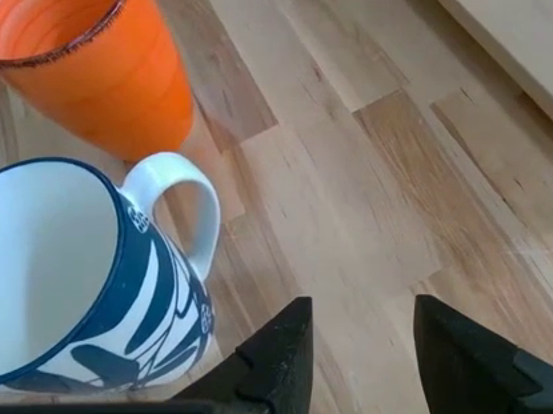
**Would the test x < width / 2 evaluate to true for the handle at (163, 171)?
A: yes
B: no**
A

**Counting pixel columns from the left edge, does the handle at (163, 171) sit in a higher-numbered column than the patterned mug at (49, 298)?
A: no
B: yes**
B

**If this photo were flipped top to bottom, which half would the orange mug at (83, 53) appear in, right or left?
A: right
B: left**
B

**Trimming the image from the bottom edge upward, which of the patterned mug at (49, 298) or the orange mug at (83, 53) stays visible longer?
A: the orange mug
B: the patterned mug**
A

